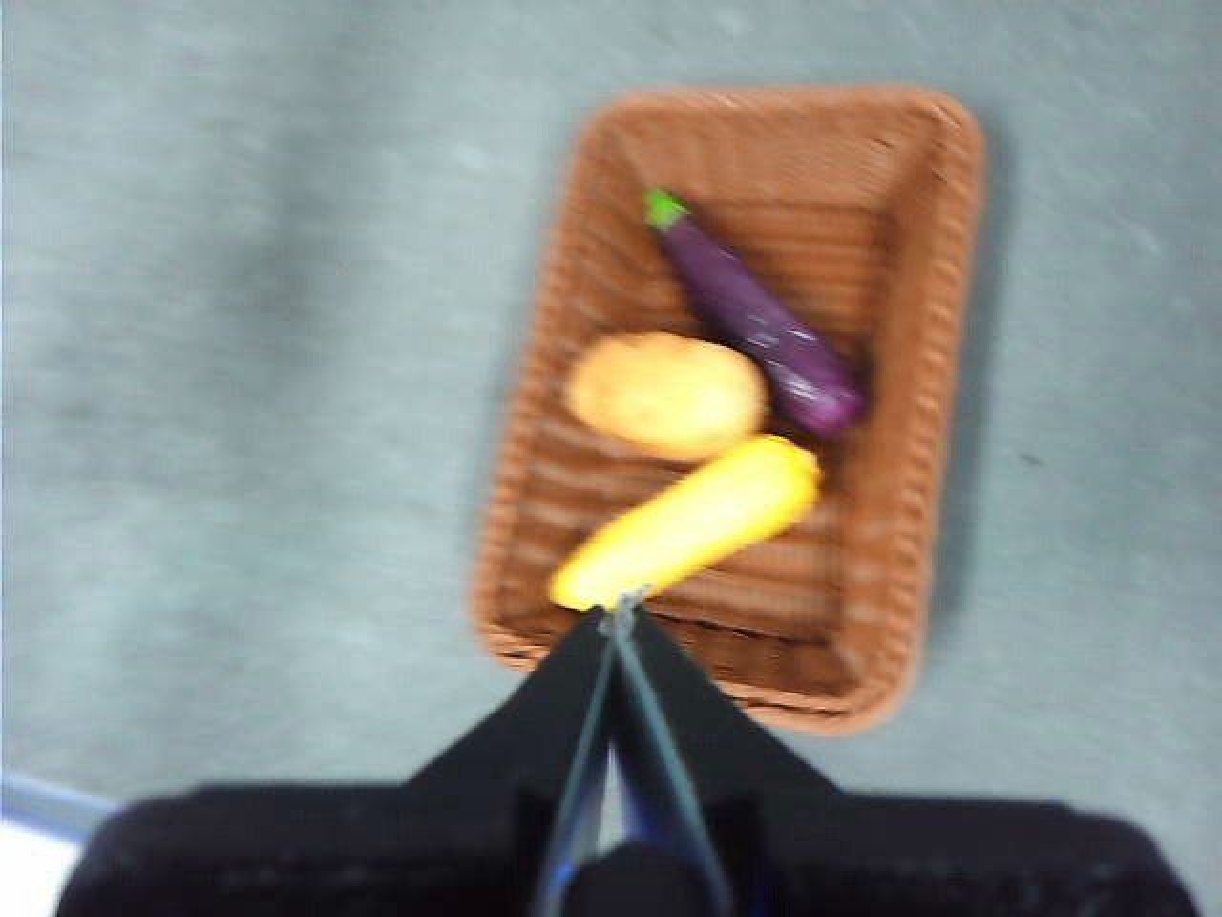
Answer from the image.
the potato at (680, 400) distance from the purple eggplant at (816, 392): 0.062 m
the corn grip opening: 0.037 m
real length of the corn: 0.135 m
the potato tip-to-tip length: 0.091 m
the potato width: 0.054 m
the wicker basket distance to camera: 0.441 m
